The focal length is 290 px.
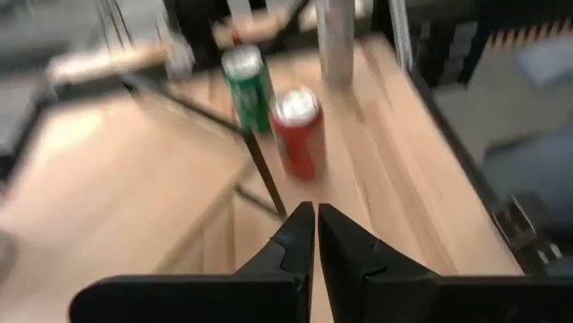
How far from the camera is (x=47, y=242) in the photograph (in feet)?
0.825

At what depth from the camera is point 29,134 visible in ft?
1.859

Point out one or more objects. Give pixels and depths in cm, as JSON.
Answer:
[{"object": "green can", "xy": [246, 85], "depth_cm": 39.4}, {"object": "red can", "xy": [300, 130], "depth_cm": 32.8}]

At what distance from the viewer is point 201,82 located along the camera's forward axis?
585 mm

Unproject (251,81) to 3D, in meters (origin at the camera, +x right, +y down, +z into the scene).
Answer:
(-0.051, -0.112, 0.391)

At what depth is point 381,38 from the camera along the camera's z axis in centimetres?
58.2

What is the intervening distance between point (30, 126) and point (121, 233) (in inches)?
20.39

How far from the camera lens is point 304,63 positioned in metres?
0.571

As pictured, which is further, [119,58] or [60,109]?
[119,58]

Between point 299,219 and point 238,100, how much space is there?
353 mm

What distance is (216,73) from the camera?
0.596 metres

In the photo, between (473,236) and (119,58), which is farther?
(119,58)

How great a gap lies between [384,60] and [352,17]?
142mm

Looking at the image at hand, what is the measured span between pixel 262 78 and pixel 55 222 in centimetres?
28.2

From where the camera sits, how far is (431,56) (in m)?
0.626

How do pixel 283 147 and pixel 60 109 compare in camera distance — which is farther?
pixel 60 109

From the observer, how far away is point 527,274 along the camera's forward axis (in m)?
0.309

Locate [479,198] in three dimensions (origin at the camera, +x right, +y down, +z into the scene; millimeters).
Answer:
(241, 43, 364)
